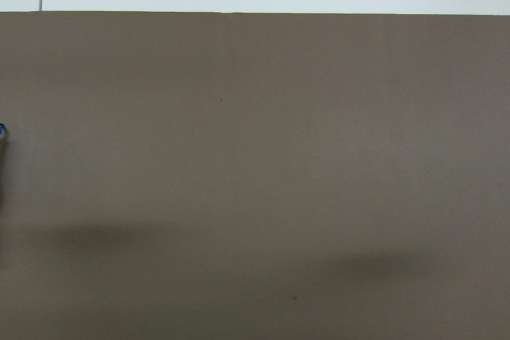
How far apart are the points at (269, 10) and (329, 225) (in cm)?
47.3
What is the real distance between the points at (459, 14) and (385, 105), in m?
0.262
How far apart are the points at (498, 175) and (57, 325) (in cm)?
93.6
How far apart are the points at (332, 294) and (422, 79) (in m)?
0.483
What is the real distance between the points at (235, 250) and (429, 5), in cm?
66.8
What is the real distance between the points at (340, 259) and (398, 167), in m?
0.222
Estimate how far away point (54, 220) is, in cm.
84.8
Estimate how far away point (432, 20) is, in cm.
89.2
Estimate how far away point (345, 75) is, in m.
0.882
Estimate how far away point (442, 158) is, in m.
0.864
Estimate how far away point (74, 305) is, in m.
0.836
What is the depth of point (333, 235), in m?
0.847
